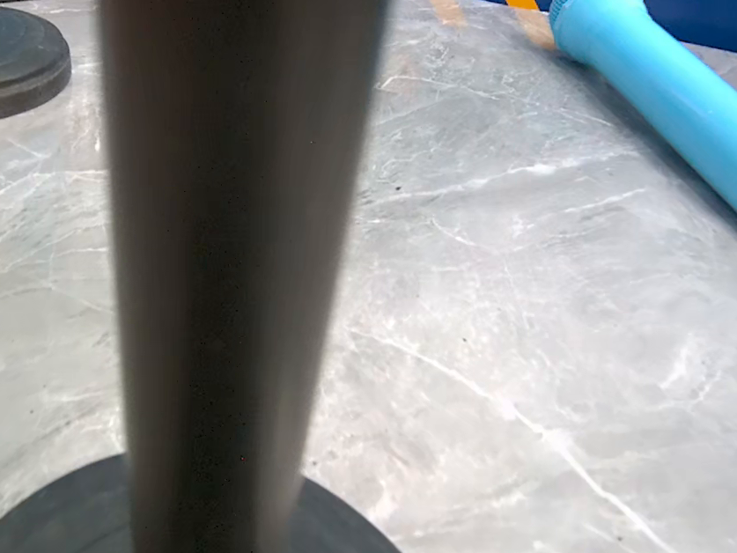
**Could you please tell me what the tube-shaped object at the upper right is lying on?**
It is lying on a grey marble-patterned surface.

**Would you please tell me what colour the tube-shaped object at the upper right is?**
Light blue

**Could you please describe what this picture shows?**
A blurry dark post with a round base stands close to the camera on a grey marble-patterned surface, with a light blue tube-shaped object at the upper right and part of another dark round object at the upper left.

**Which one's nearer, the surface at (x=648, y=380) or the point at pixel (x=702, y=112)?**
the surface at (x=648, y=380)

